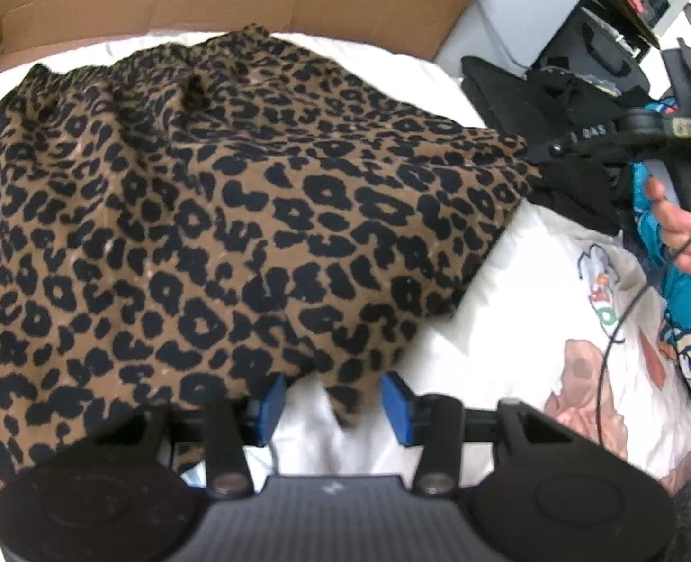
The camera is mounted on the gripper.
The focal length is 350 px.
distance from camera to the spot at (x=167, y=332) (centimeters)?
15.2 cm, roughly.
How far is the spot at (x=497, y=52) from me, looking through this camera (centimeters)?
It's about 43.2 cm away.
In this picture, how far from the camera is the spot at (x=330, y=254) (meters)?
About 0.172 m from the camera.
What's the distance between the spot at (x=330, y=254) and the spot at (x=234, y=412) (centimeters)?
Around 10.0 cm.
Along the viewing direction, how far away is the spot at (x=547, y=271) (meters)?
It's roughly 0.273 m from the lens.
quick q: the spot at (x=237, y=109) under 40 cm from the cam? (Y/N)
Y
